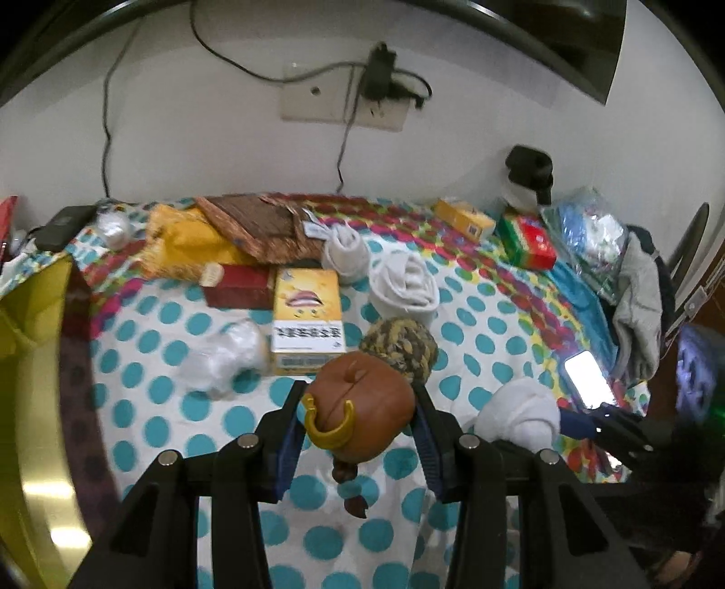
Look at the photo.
- Is the spotted table at (494, 335) in front of the larger white rolled cloth at (406, 286), as seen from the camera?
- Nope
- Is the spot at (362, 494) in front of the smaller white sock roll at (345, 254), as seen from the camera?
- Yep
- Is the rounded brown clay-coloured pod at (363, 403) in front of the flat yellow carton at (308, 324), as seen from the camera?
- Yep
- Is the spot at (199, 104) in front of the curved yellow hook at (332, 439), as seen from the camera?
- Nope
- Is the spot at (459, 210) in front of the spot at (150, 331), as seen from the camera?
- Nope
